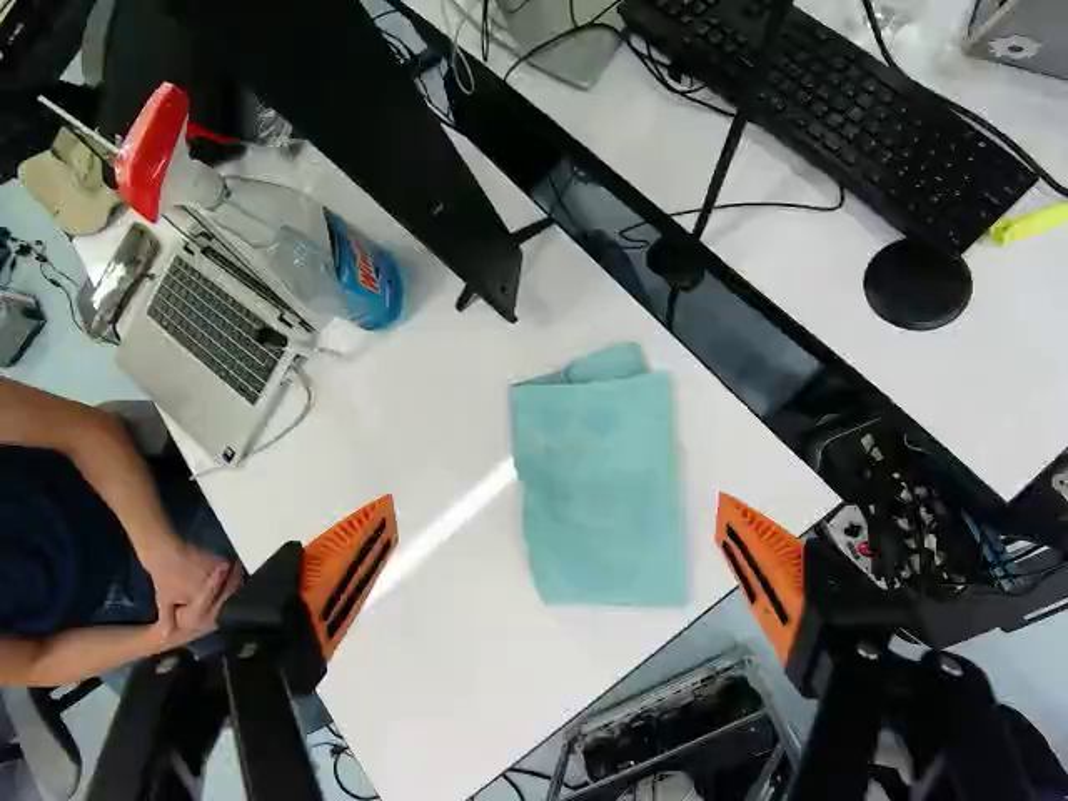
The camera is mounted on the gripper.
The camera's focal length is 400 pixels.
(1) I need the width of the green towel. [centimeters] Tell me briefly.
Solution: Around 16.4 centimeters, I'd say.
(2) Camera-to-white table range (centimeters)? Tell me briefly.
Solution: Approximately 45.6 centimeters.
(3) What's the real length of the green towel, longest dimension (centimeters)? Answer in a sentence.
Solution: I'd guess 26.2 centimeters.
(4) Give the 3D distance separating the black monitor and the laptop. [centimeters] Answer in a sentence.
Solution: My estimate is 53.3 centimeters.
